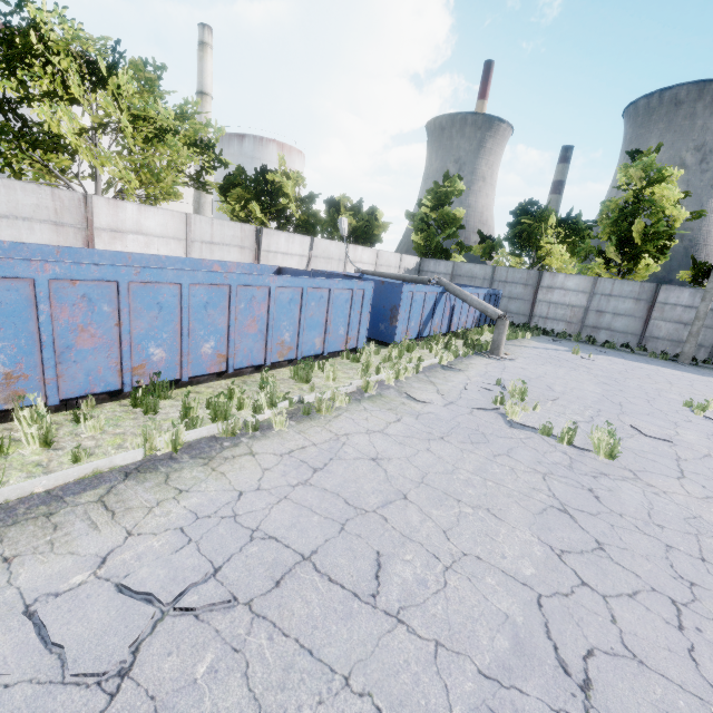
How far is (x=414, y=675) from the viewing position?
259 cm

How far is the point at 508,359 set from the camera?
13406 mm

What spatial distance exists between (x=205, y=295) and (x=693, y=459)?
9.87 metres

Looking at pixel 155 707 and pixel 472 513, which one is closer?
pixel 155 707

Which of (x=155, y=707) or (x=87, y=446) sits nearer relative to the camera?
(x=155, y=707)

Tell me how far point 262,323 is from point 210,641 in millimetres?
6164

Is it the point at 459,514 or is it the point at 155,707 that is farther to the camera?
the point at 459,514

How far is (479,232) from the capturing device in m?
28.9

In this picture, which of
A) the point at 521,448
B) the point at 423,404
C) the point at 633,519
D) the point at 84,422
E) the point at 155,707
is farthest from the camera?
the point at 423,404

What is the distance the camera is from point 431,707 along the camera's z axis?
2.41 meters

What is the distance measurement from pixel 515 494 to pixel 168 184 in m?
16.7

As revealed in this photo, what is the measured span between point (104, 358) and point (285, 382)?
11.3 feet

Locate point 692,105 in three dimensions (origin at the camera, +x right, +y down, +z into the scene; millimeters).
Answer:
(65129, -48712, 69125)

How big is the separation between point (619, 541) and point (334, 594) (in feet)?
11.6

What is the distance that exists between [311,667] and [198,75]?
53.1 metres

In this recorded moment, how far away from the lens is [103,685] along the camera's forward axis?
2.30 m

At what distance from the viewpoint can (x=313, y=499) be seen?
432 centimetres

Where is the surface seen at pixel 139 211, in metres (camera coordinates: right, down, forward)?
(-7.09, -4.76, 11.67)

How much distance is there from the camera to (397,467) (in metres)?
5.25

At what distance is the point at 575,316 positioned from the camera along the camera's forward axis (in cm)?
2148

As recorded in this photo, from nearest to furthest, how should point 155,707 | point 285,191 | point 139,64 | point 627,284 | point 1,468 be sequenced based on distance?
point 155,707, point 1,468, point 139,64, point 285,191, point 627,284

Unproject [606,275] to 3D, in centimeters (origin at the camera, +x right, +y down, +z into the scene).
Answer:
(1479, -478, 2108)

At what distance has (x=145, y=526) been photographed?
141 inches
